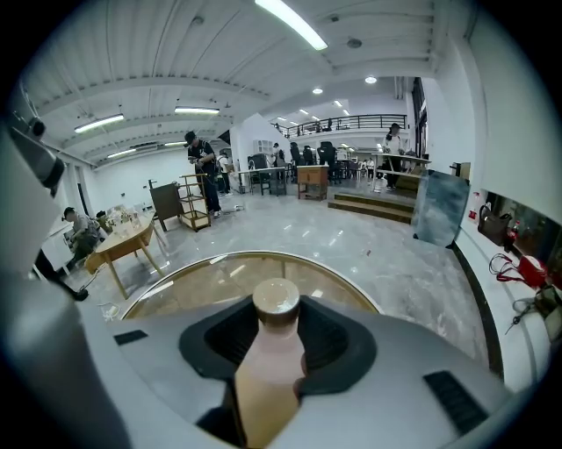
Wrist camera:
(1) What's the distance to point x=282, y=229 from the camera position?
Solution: About 64.5 in
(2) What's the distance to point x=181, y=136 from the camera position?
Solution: About 150.7 in
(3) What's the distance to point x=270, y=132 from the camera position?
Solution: About 183.0 in
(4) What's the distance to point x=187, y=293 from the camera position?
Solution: About 13.5 in
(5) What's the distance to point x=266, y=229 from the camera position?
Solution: About 65.7 in
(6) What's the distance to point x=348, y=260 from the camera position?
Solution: About 40.2 in
